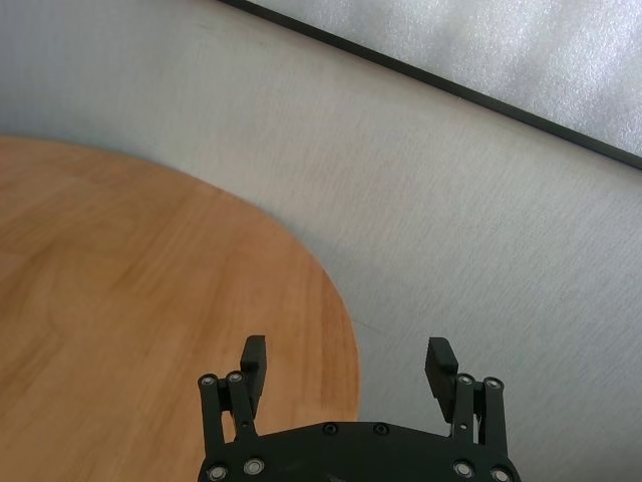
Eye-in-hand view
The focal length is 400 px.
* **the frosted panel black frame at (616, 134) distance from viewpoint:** 418 mm.
